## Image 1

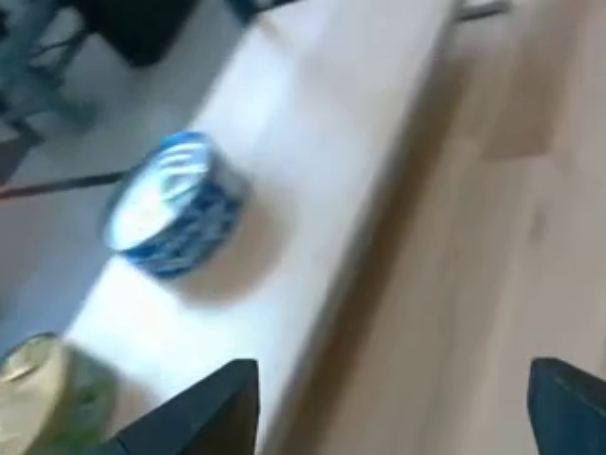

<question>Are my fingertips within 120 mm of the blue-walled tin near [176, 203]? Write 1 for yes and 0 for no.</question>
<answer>0</answer>
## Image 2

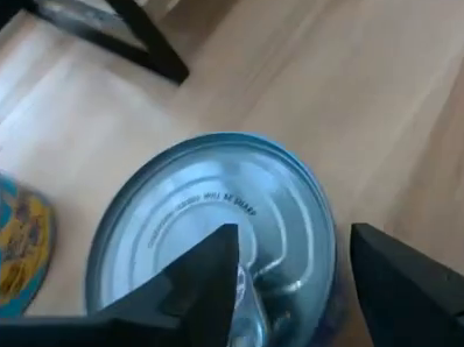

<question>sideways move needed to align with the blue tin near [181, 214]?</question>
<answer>left by 39 mm</answer>
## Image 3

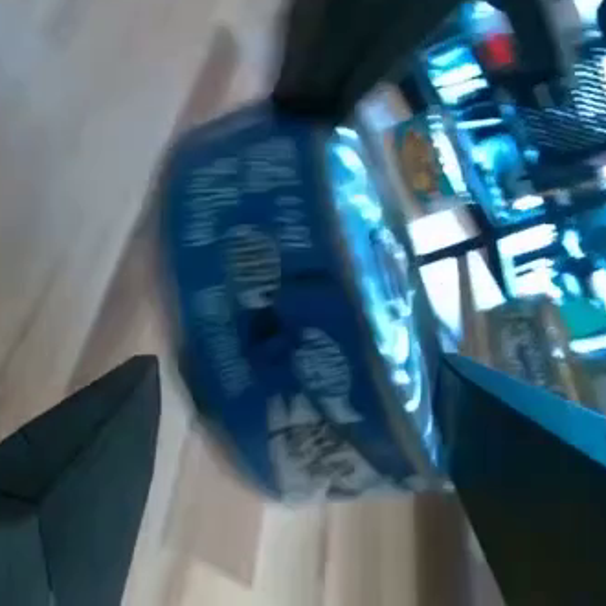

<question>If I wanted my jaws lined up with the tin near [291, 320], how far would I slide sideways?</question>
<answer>left by 4 mm</answer>
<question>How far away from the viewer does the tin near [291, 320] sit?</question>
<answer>89 mm</answer>
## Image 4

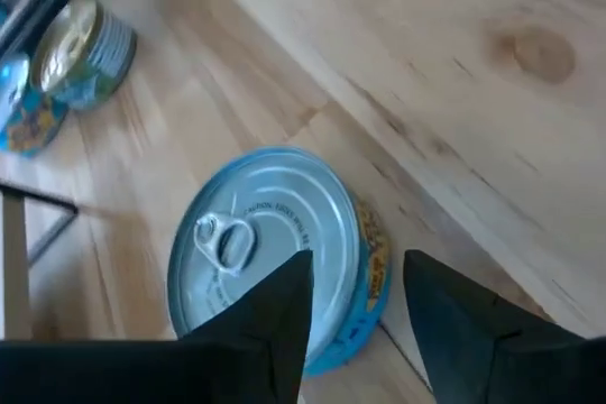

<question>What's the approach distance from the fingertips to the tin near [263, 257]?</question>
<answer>16 mm</answer>
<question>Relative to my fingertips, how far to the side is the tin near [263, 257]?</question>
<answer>left by 33 mm</answer>
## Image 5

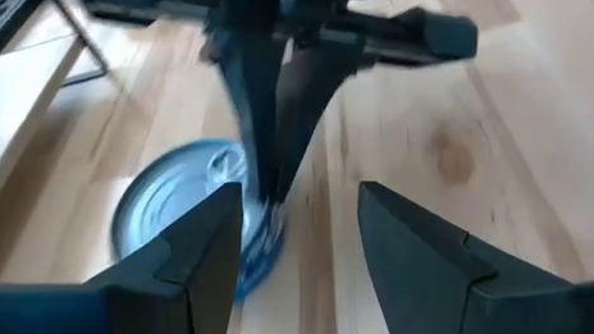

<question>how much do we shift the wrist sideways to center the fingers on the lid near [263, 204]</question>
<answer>left by 13 mm</answer>
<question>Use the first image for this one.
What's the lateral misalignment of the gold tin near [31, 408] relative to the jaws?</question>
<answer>left by 168 mm</answer>
